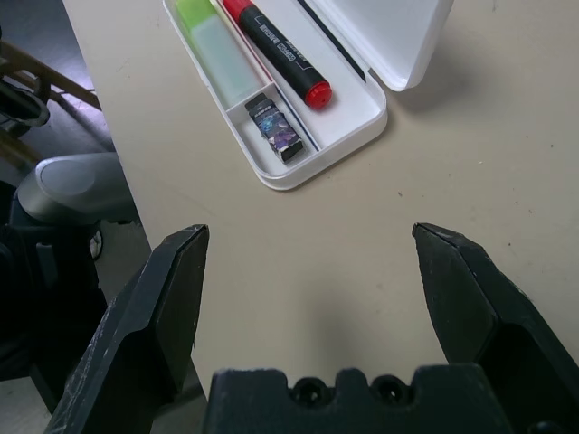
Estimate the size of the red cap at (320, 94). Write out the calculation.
Real size ≈ 1.6 cm
Edge pixels: (309, 106), (330, 85)
Size in pixels = √((330 - 309)² + (106 - 85)²) = 30 px
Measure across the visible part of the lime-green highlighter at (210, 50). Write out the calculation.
Real size ≈ 2.8 cm
Edge pixels: (198, 57), (233, 38)
Size in pixels = √((233 - 198)² + (57 - 38)²) = 40 px
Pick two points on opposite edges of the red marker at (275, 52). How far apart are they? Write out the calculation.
Real size ≈ 1.7 cm
Edge pixels: (267, 59), (288, 41)
Size in pixels = √((288 - 267)² + (59 - 41)²) = 28 px
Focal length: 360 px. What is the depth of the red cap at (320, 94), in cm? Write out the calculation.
Depth = focal length · real size / size in pixels = 360 · 1.6 / 30 = 19.2 cm
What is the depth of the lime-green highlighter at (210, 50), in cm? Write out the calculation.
Depth = focal length · real size / size in pixels = 360 · 2.8 / 40 = 25.2 cm
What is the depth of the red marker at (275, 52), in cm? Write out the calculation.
Depth = focal length · real size / size in pixels = 360 · 1.7 / 28 = 21.9 cm
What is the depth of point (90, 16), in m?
0.32
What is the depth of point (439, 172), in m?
0.19
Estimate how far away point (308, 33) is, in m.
0.24
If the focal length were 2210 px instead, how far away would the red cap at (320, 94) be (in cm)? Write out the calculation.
Depth = focal length · real size / size in pixels = 2210 · 1.6 / 30 = 117.9 cm
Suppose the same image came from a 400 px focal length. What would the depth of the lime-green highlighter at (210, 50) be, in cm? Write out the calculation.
Depth = focal length · real size / size in pixels = 400 · 2.8 / 40 = 28.0 cm
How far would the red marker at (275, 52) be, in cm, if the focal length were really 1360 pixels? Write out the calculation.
Depth = focal length · real size / size in pixels = 1360 · 1.7 / 28 = 82.6 cm
